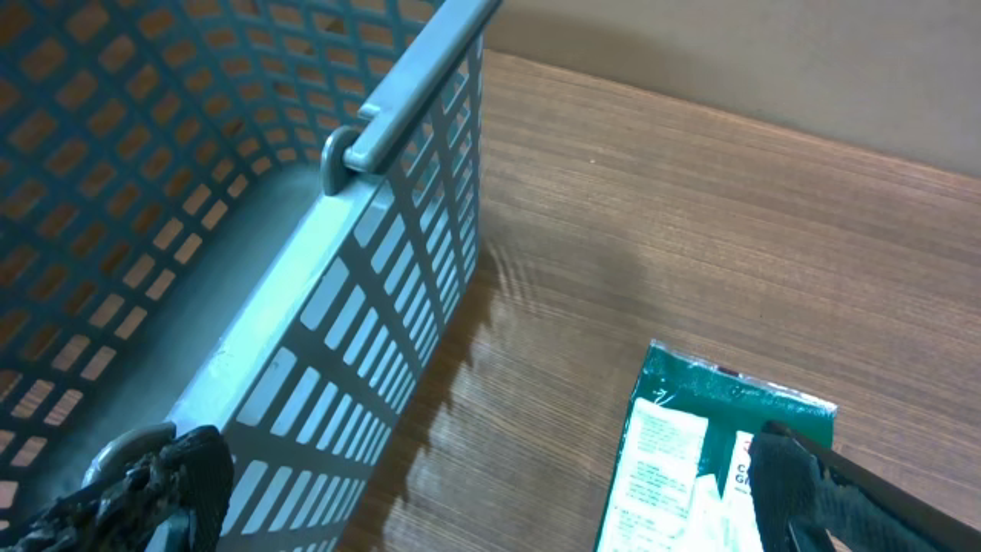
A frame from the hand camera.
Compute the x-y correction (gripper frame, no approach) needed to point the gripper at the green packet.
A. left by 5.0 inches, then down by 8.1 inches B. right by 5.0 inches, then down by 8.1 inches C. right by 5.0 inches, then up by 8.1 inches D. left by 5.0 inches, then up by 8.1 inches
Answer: B
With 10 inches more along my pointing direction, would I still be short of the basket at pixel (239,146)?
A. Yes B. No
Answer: A
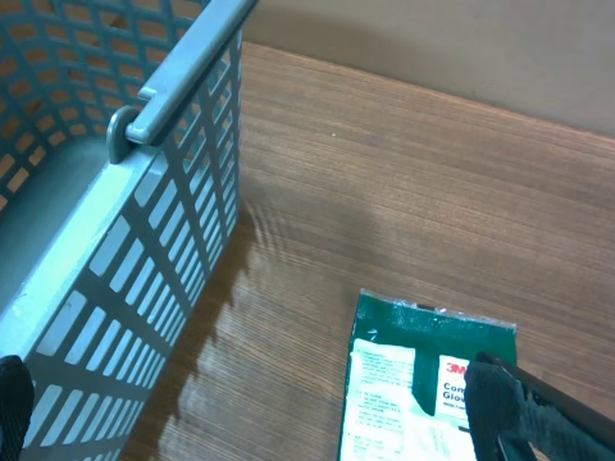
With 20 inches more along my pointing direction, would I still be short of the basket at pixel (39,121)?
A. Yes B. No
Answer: B
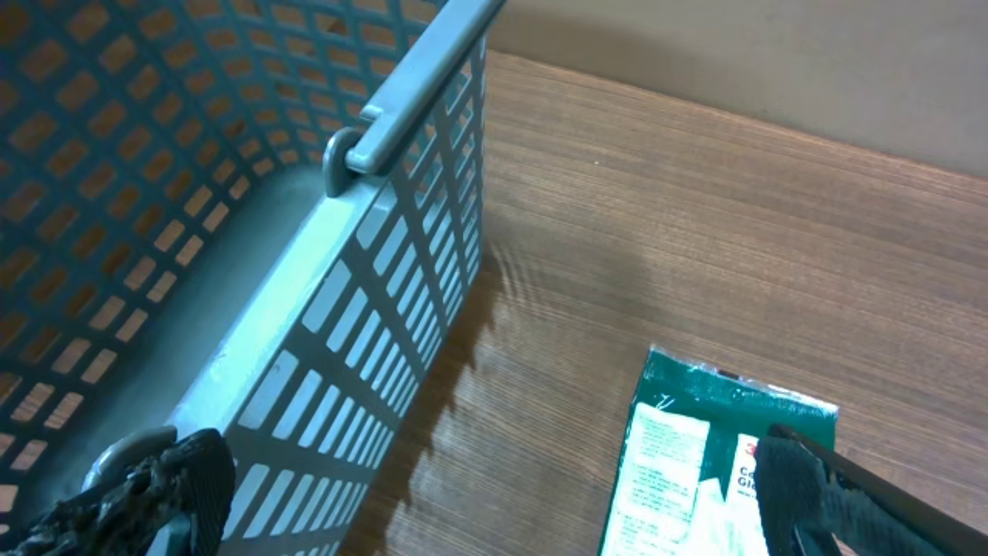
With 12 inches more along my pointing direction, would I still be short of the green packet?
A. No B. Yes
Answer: A
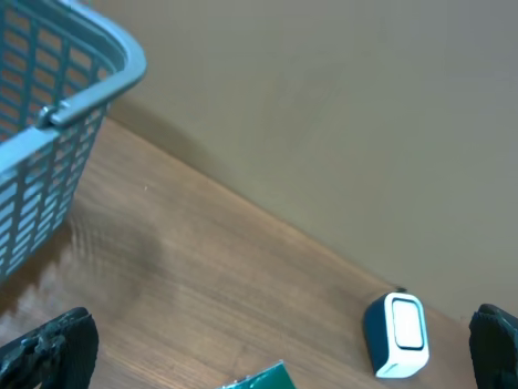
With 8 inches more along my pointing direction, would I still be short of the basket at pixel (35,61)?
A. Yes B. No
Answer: A
